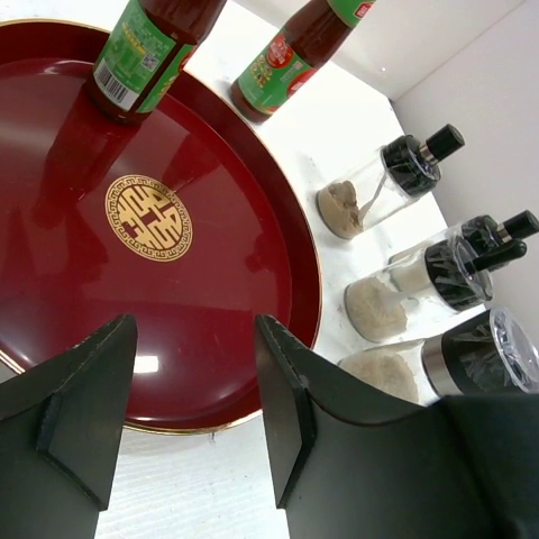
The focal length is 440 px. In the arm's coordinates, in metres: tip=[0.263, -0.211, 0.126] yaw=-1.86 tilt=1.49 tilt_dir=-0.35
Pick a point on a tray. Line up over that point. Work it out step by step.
Tray: at (60, 219)
Where the gripper would land: (67, 404)
Offset right in the image ≈ -0.026 m
Offset up in the image ≈ 0.107 m
Image right, in the arm's axes = (cos(yaw), sin(yaw)) = (cos(-1.86), sin(-1.86)) = (-0.285, -0.958)
Image up, in the arm's axes = (-sin(yaw), cos(yaw)) = (0.958, -0.285)
Move = offset right × image right + offset up × image up = -0.026 × (-0.285, -0.958) + 0.107 × (0.958, -0.285) = (0.110, -0.006) m
New position = tip + move = (0.263, -0.211) + (0.110, -0.006) = (0.373, -0.217) m
Length of the move = √(0.110² + (-0.006)²) = 0.110 m
Lined up before moving (within 0.02 m)? 0.110 ≥ 0.02, so no
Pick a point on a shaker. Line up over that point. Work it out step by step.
Shaker: at (401, 171)
Where the gripper would land: (67, 404)
Offset right in the image ≈ 0.235 m
Offset up in the image ≈ 0.232 m
Image right, in the arm's axes = (cos(yaw), sin(yaw)) = (cos(-1.86), sin(-1.86)) = (-0.285, -0.958)
Image up, in the arm's axes = (-sin(yaw), cos(yaw)) = (0.958, -0.285)
Move = offset right × image right + offset up × image up = 0.235 × (-0.285, -0.958) + 0.232 × (0.958, -0.285) = (0.155, -0.291) m
New position = tip + move = (0.263, -0.211) + (0.155, -0.291) = (0.418, -0.502) m
Length of the move = √(0.155² + (-0.291)²) = 0.330 m
Lined up before moving (within 0.02 m)? 0.330 ≥ 0.02, so no
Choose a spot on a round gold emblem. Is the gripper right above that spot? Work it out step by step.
Round gold emblem: at (146, 216)
Where the gripper would land: (67, 404)
Offset right in the image ≈ 0.031 m
Offset up in the image ≈ 0.138 m
Image right, in the arm's axes = (cos(yaw), sin(yaw)) = (cos(-1.86), sin(-1.86)) = (-0.285, -0.958)
Image up, in the arm's axes = (-sin(yaw), cos(yaw)) = (0.958, -0.285)
Move = offset right × image right + offset up × image up = 0.031 × (-0.285, -0.958) + 0.138 × (0.958, -0.285) = (0.123, -0.069) m
New position = tip + move = (0.263, -0.211) + (0.123, -0.069) = (0.386, -0.280) m
Length of the move = √(0.123² + (-0.069)²) = 0.141 m
Lined up (within 0.02 m)? 0.141 ≥ 0.02, so no
